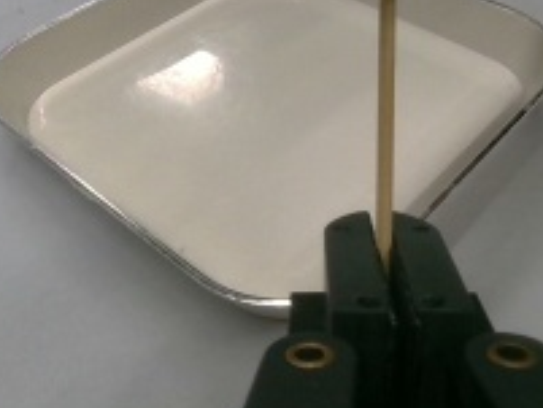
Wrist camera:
**Question:** What is the depth value of the point at [222, 152]? I need it in centimeters. Return JSON.
**Answer:** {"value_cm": 19.2}

**Question:** distance from camera to the point at [74, 339]? I need it in centimeters. Return JSON.
**Answer:** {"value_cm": 15.2}

**Question:** What's the z-distance of the point at [487, 293] from the camera? I need it in centimeters. Return JSON.
**Answer:** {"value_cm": 15.2}

**Question:** how far is the point at [341, 395] from the point at [436, 52] in real life
I need it in centimeters. Return JSON.
**Answer:** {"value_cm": 18.3}

